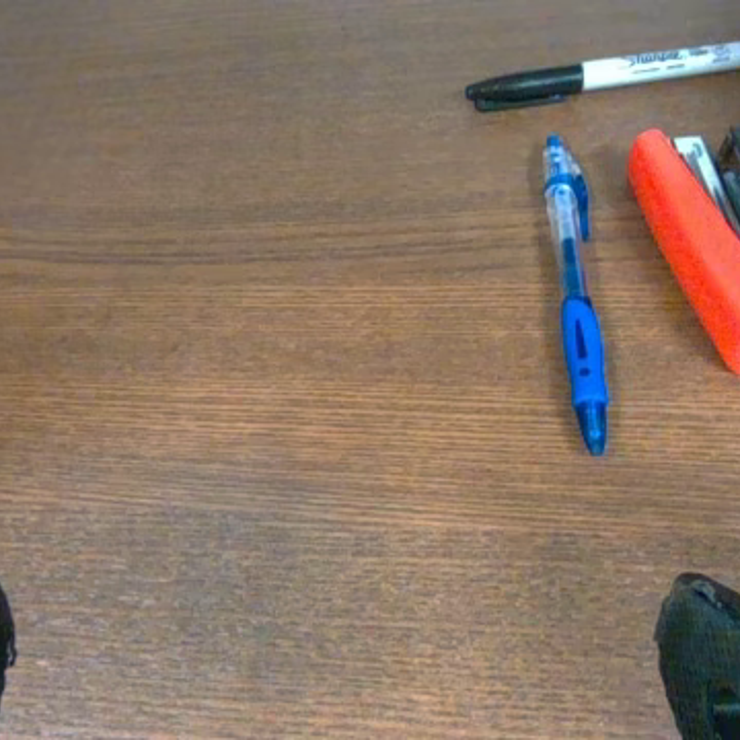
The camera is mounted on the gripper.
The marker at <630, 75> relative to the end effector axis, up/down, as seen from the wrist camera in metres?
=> up: 0.061 meters
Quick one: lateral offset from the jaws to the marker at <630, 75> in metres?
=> right: 0.126 meters
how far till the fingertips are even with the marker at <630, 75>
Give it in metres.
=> 0.249 meters
